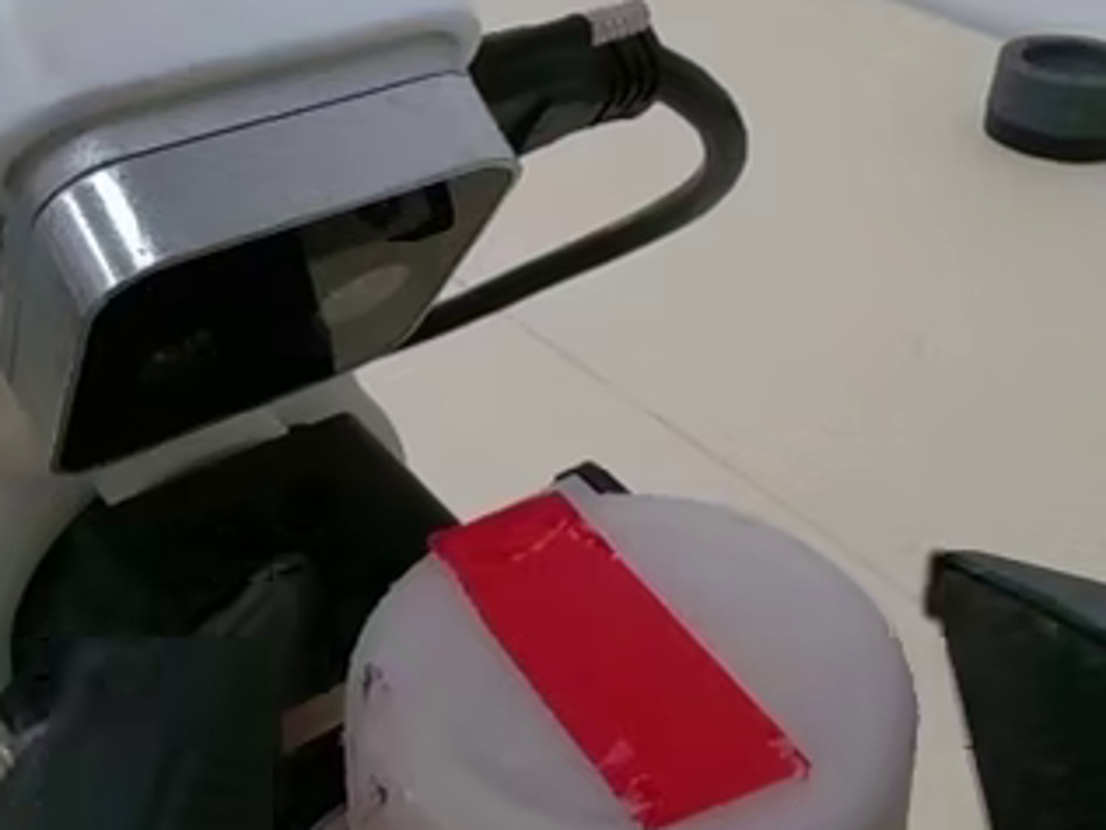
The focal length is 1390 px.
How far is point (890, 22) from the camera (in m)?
0.731
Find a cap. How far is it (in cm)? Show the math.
Location: (628, 789)
Edge pixels: (351, 810), (904, 810)
Size in the image = 904 - 351 = 553 px
Physical size ≈ 3.6 cm
Depth = focal length · physical size / size in the image = 1390 · 3.6 / 553 = 9.0 cm
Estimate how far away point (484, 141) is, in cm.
11.4
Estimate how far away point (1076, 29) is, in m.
0.677
